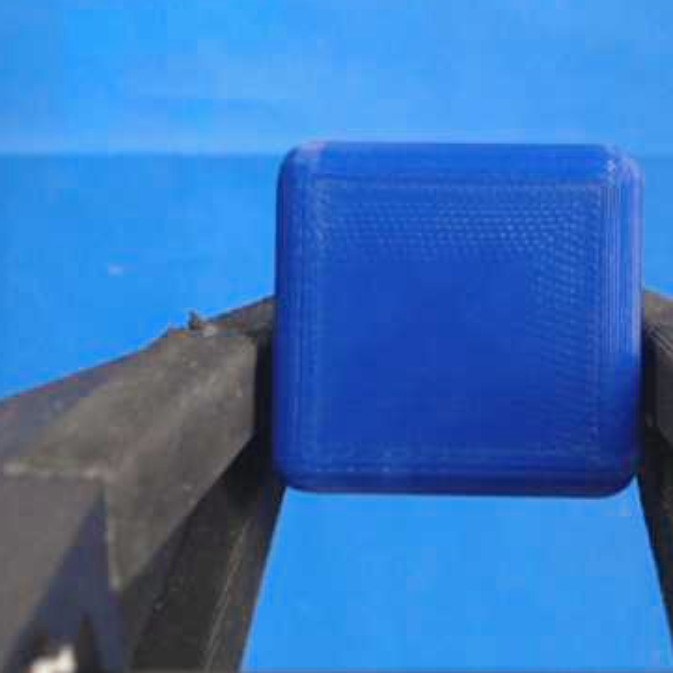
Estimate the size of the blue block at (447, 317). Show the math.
Actual size: about 4.2 cm
Edges: (276, 315), (638, 321)
Apparent size = sqrt((638 - 276)^2 + (321 - 315)^2) = 362 px
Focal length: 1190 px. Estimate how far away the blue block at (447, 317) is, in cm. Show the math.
Depth = focal length * actual size / apparent size = 1190 * 4.2 / 362 = 13.8 cm
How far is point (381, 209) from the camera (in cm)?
13.7
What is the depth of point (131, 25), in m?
0.407
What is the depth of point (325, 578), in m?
0.382
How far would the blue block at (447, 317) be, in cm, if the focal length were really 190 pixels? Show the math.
Depth = focal length * actual size / apparent size = 190 * 4.2 / 362 = 2.2 cm
